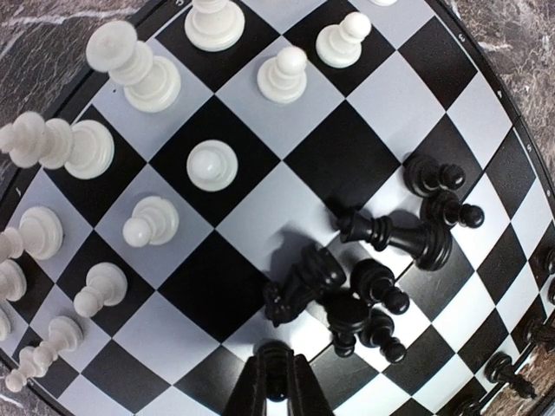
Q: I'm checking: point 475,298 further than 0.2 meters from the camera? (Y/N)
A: N
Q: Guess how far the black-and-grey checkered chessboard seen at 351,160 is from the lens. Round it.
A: 0.10 meters
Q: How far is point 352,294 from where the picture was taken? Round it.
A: 0.11 meters
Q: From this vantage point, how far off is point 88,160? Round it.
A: 0.08 meters
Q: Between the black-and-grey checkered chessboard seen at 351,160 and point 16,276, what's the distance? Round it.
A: 0.14 meters
